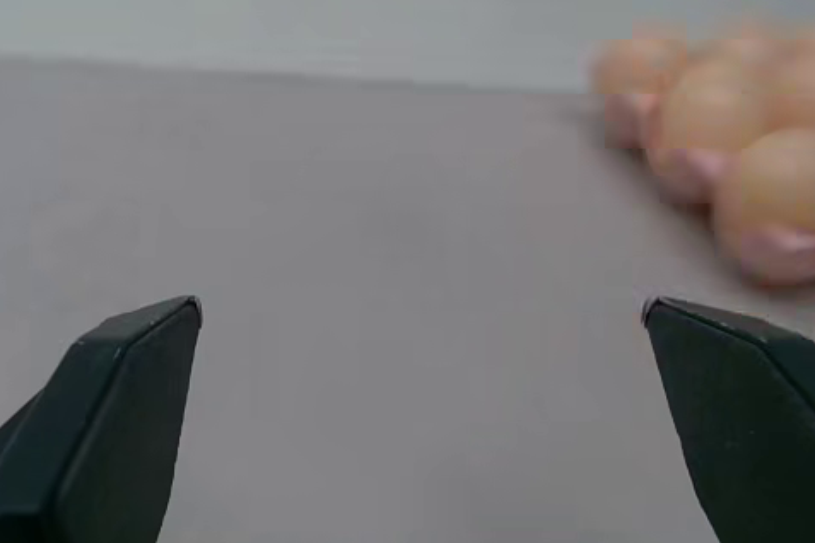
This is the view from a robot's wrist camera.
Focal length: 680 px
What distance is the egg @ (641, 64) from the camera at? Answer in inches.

10.8 in

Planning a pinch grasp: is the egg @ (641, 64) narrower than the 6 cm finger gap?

yes

